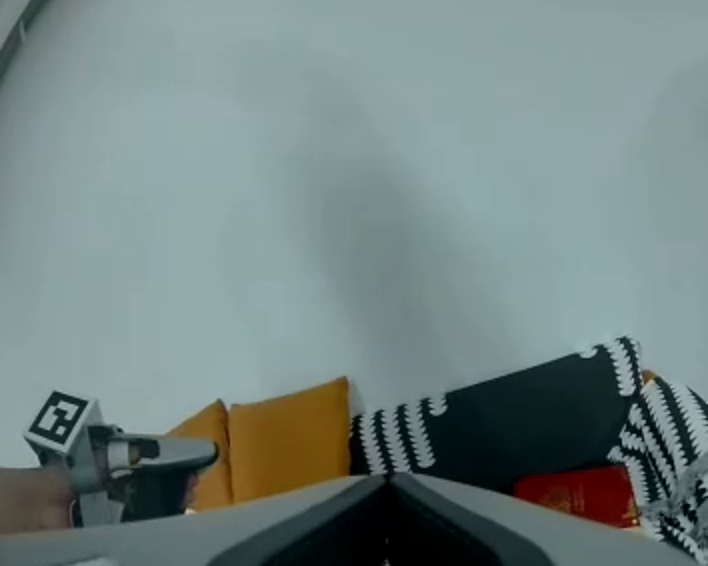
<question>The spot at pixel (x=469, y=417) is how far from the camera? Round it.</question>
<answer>0.65 metres</answer>
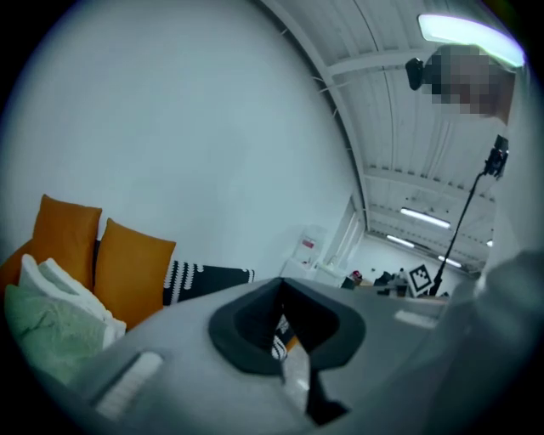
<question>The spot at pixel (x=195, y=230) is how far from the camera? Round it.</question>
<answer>0.74 metres</answer>
